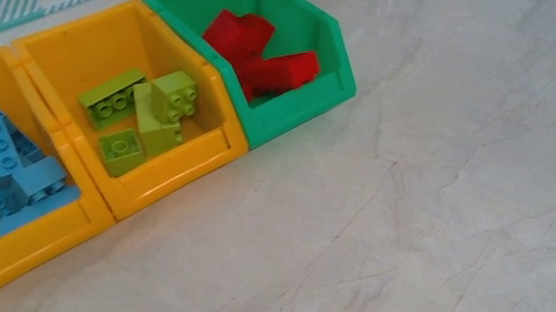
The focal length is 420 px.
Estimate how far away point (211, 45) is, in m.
0.391
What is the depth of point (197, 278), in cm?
31.2
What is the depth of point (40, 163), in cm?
30.4
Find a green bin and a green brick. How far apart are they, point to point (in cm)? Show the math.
Green bin: pixel (188, 4), depth: about 40.8 cm
Green brick: pixel (108, 104), depth: about 38.3 cm
Difference across the image: about 12.6 cm
Depth difference = 40.8 - 38.3 = 2.5 cm
Distance = sqrt(difference across the image^2 + depth difference^2) = sqrt(12.6^2 + 2.5^2) = 12.8 cm
